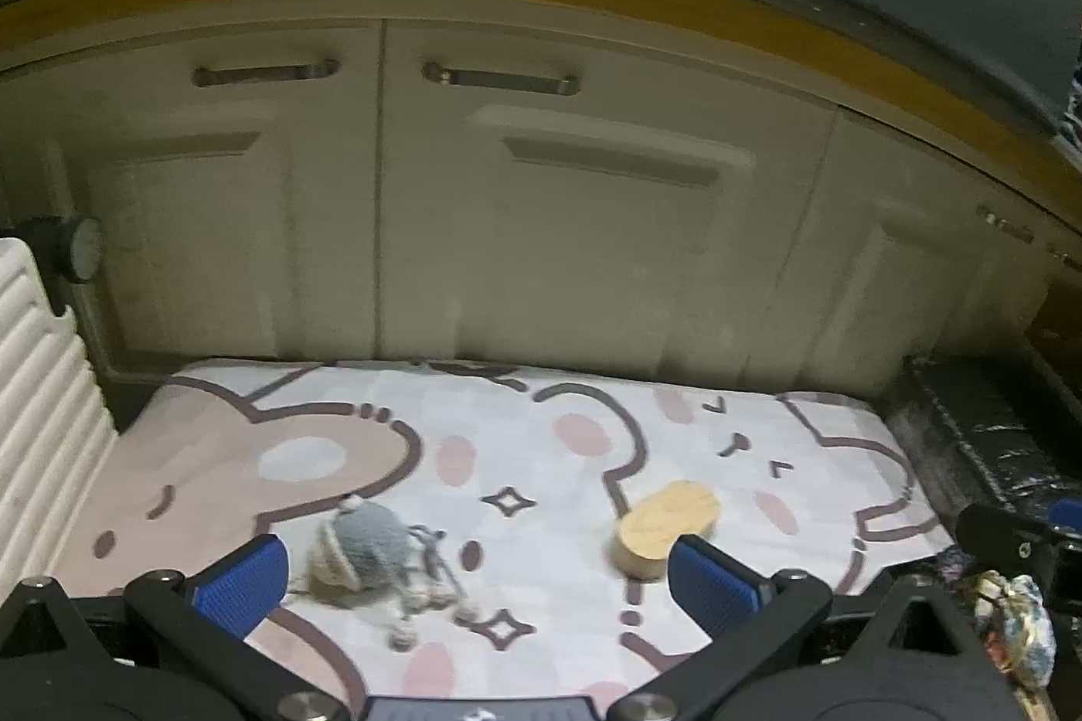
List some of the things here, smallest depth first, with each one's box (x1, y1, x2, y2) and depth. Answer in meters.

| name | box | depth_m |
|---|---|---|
| gray knitted toy | [308, 495, 480, 650] | 0.305 |
| wooden oval block | [613, 480, 720, 580] | 0.353 |
| beige cabinet | [379, 22, 834, 385] | 0.406 |
| beige cabinet | [748, 113, 1054, 396] | 0.419 |

